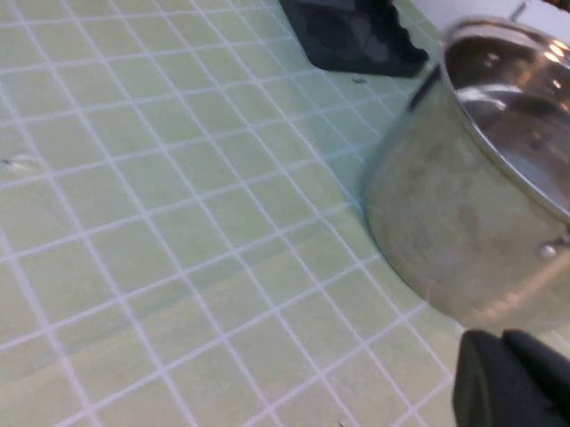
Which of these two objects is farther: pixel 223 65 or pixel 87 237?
pixel 223 65

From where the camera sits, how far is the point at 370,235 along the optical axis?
0.410 metres

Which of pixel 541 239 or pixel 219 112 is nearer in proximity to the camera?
pixel 541 239

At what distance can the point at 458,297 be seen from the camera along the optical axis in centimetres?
36.9

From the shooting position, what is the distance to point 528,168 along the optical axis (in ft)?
1.567

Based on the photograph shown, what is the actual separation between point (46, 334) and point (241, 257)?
4.92 inches

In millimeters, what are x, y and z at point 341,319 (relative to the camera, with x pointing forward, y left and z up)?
(355, -38, -62)

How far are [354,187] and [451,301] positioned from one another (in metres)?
0.119

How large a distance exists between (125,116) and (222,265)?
0.137m

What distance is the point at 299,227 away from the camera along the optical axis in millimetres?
390

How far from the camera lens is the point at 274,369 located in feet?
1.042

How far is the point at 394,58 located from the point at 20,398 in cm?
48.4

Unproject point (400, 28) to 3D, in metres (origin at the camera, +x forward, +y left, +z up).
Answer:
(0.624, -0.134, 0.226)

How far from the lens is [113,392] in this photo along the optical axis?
0.913 feet

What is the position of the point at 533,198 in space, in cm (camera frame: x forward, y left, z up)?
(29.7, -13.6, 1.4)

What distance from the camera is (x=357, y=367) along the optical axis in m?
0.338

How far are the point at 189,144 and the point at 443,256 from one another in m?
0.197

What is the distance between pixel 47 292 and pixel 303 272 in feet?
0.519

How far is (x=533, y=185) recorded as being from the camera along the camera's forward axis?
0.294 metres

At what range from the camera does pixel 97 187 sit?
0.349m
